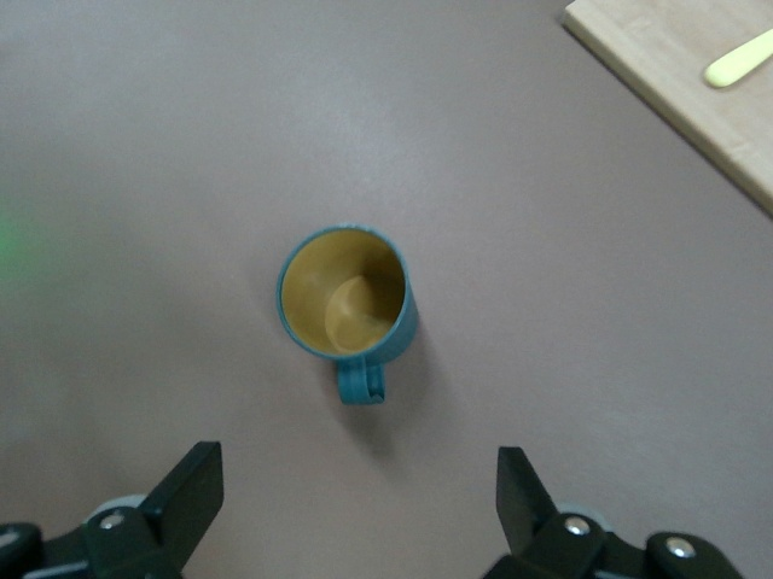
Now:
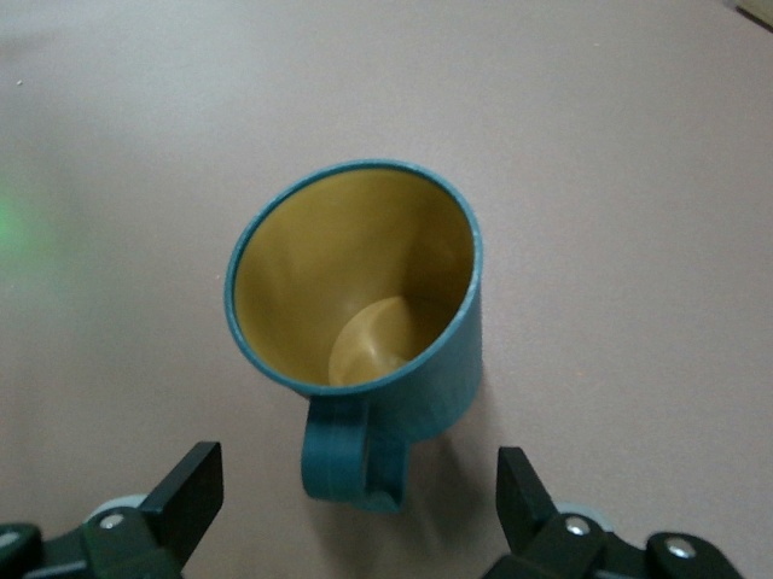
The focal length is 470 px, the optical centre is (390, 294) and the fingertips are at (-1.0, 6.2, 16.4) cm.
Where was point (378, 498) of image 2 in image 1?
[374, 398]
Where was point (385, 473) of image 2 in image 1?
[373, 383]
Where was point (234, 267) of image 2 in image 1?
[279, 297]
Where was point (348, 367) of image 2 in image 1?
[337, 325]
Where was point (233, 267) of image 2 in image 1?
[278, 297]
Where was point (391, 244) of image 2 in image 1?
[353, 255]
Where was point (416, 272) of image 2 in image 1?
[369, 262]
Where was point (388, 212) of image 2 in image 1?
[350, 244]
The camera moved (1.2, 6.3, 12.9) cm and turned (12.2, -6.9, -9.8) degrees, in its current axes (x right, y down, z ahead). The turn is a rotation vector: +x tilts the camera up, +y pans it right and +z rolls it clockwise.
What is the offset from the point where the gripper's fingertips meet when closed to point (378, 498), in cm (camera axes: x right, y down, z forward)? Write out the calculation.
Same point in image 1: (374, 398)
Lens distortion: small
With the camera's turn undone = (374, 398) rotated by (-12.2, 6.9, 9.8) degrees = (404, 510)
Disparity in x = 404 - 378 = 26 px
Pixels from centre = 404 - 390 = 14 px
Depth = (focal length * move right - pixels from centre * move ahead) / disparity = (470 * 1.2 - 14 * 12.9) / 26 = (564 - 180.6) / 26 = 383.4 / 26 = 14.7 cm
Right of the camera = (x - centre x) * depth / focal length = (378 - 390) * 14.7 / 470 = -0.4 cm
Down from the camera = (y - centre y) * depth / focal length = (498 - 294) * 14.7 / 470 = 6.4 cm
Offset = (right, down, depth) - fingertips = (-0.4, 6.4, 14.7) - (-1.0, 6.2, 16.4) = (0.6, 0.2, -1.7) cm
Between the fingers? yes
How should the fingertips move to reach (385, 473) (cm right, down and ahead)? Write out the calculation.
Same point in image 1: (373, 383)
Lens distortion: small
With the camera's turn undone = (373, 383) rotated by (-12.2, 6.9, 9.8) degrees = (405, 493)
Disparity in x = 405 - 385 = 20 px
Pixels from centre = 405 - 390 = 15 px
Depth = (focal length * move right - pixels from centre * move ahead) / disparity = (470 * 1.2 - 15 * 12.9) / 20 = (564 - 193.5) / 20 = 370.5 / 20 = 18.5 cm
Right of the camera = (x - centre x) * depth / focal length = (385 - 390) * 18.5 / 470 = -0.2 cm
Down from the camera = (y - centre y) * depth / focal length = (473 - 294) * 18.5 / 470 = 7.0 cm
Offset = (right, down, depth) - fingertips = (-0.2, 7.0, 18.5) - (-1.0, 6.2, 16.4) = (0.8, 0.8, 2.1) cm
Between the fingers? no
